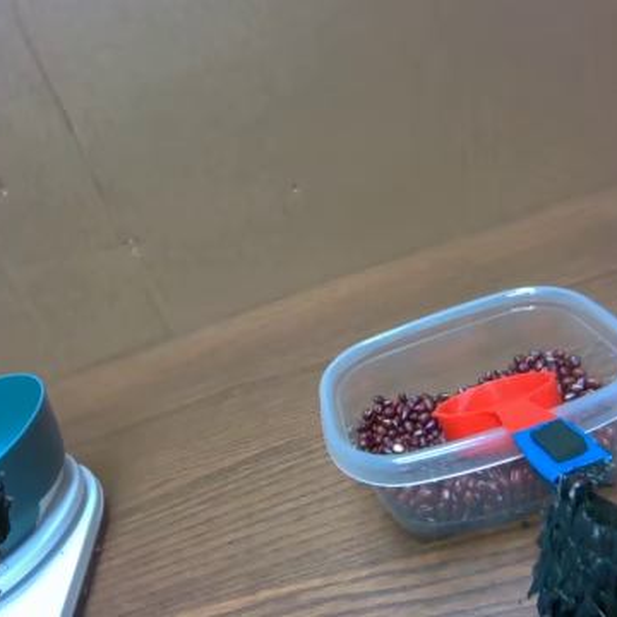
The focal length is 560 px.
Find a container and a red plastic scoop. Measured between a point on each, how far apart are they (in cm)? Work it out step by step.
Container: pixel (456, 487), depth ≈ 25.6 cm
Red plastic scoop: pixel (509, 403), depth ≈ 26.0 cm
Gap in the image plane ≈ 4.6 cm
Depth gap = 26.0 - 25.6 = 0.4 cm
Total distance = √(gap in the image plane² + depth gap²) = √(4.6² + 0.4²) = 4.6 cm
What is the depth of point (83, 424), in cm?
54.4
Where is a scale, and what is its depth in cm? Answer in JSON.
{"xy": [40, 575], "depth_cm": 34.1}
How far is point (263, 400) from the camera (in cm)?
46.5
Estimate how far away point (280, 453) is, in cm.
39.9
